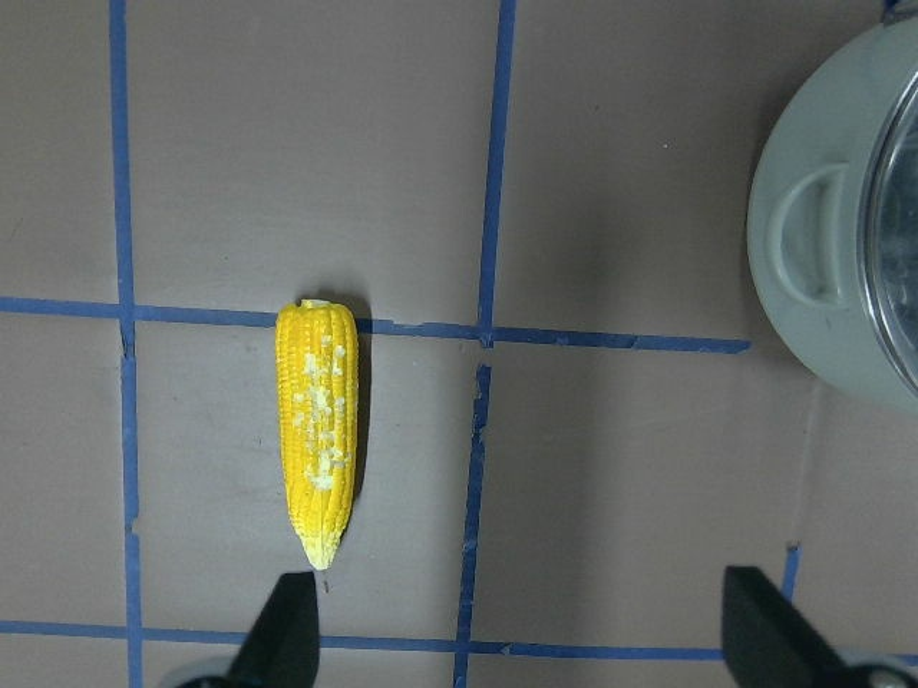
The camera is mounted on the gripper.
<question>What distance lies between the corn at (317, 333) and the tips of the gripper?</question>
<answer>Approx. 26.8 cm.</answer>
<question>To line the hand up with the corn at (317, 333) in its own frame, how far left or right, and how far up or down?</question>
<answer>10.2 cm left; 3.8 cm up.</answer>
